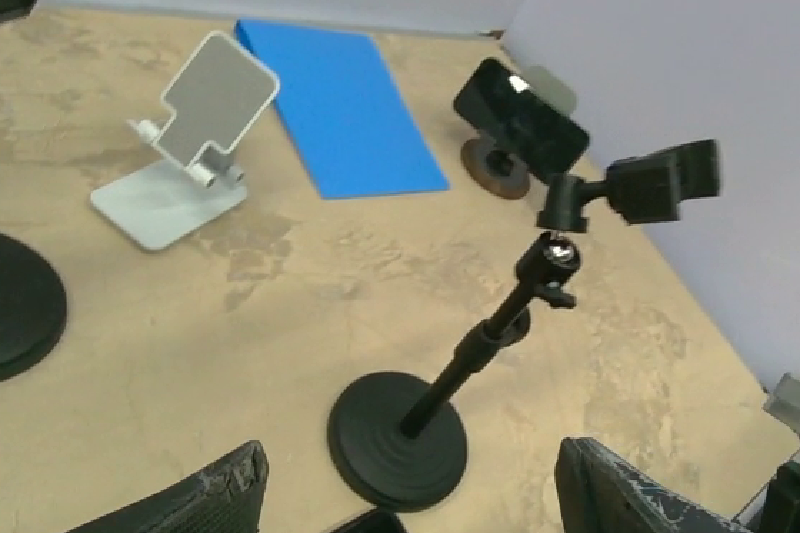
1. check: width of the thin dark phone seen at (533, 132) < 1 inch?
no
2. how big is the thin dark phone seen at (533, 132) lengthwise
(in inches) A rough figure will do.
I make the thin dark phone seen at (533, 132) about 6 inches.
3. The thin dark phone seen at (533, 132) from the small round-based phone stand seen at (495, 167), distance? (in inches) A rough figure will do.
About 3 inches, straight-line.
